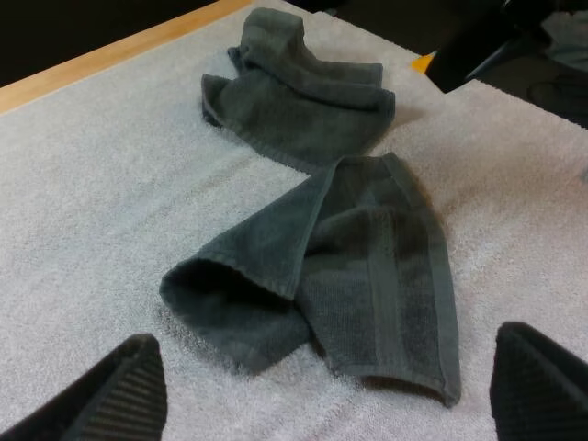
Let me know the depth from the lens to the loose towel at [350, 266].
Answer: Along the camera's viewing axis, the loose towel at [350, 266] is 46.4 centimetres out.
